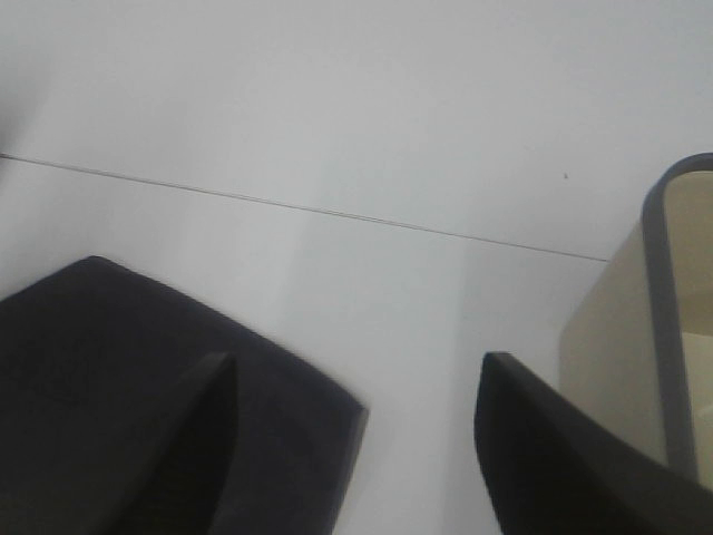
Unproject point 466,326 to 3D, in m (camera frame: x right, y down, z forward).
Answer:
(0.095, 0.068, 0.486)

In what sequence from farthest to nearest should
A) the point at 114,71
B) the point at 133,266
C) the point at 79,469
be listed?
the point at 114,71
the point at 133,266
the point at 79,469

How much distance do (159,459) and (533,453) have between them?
0.06 metres

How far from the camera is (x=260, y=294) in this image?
497mm

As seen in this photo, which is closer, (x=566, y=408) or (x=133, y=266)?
(x=566, y=408)

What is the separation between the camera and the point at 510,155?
57.6 centimetres

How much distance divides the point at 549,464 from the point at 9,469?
46.5 centimetres

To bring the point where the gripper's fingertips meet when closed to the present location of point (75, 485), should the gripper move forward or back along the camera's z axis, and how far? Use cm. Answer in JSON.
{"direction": "back", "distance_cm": 5.0}

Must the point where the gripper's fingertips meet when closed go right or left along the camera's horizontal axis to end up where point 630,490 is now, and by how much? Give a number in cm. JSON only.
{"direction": "right", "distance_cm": 3.4}

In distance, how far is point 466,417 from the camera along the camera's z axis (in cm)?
44.8

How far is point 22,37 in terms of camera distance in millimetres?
652

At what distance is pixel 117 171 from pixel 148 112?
0.08 metres

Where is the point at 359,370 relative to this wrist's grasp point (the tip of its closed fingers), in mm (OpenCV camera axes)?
(2, 71, 344)

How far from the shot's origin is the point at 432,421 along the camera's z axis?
446 mm

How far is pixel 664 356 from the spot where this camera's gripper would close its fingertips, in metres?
0.25

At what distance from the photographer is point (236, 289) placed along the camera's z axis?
49.9cm

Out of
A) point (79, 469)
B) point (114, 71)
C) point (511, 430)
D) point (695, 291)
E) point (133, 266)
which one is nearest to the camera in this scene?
point (79, 469)

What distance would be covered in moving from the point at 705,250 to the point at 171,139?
0.49 m

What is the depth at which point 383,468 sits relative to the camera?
0.43 meters

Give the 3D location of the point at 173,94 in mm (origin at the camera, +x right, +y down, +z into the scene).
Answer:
(-200, -168, 611)

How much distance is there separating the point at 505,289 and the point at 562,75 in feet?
0.93

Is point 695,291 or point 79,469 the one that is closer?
point 79,469

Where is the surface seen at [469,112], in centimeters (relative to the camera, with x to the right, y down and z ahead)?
(12.2, -14.8, 60.5)

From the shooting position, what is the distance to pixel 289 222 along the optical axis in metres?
0.53

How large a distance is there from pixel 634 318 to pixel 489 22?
44.6cm

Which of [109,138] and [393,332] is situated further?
[109,138]

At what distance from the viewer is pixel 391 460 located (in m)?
0.43
